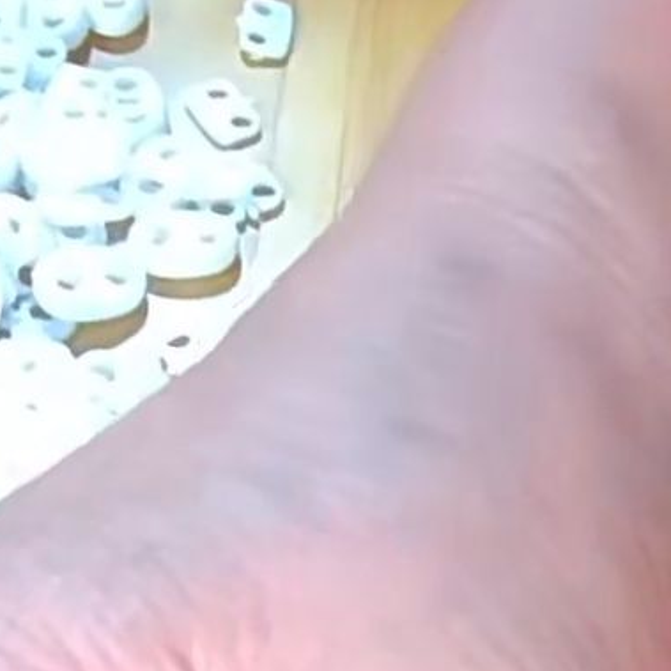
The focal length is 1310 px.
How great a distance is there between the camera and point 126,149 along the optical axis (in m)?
0.273

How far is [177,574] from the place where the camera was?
90 millimetres

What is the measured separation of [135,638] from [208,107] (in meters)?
0.215

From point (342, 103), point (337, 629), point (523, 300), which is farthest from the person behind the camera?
point (342, 103)

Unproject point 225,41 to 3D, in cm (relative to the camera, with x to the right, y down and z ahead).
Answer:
(-2.6, -6.9, 30.7)

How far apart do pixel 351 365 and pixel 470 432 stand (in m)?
0.011

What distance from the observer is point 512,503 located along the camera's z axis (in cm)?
10.0

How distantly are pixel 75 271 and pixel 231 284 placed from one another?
31mm

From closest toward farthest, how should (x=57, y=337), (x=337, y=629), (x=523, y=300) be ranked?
(x=337, y=629) → (x=523, y=300) → (x=57, y=337)

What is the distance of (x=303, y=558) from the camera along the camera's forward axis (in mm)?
92

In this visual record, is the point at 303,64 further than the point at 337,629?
Yes

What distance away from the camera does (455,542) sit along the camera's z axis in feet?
0.313

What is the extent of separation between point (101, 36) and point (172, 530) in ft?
0.753

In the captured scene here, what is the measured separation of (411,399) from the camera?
0.104m

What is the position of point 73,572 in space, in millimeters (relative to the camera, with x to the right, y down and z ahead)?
(-18, 16, 90)

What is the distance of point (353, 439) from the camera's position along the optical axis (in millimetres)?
99

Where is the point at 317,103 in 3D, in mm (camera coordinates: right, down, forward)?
(-4, -52, 296)

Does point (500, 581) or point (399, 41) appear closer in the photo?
point (500, 581)

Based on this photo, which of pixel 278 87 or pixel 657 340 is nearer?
pixel 657 340

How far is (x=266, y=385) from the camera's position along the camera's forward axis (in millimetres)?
104

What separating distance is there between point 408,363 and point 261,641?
28 millimetres

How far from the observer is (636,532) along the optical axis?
0.106m
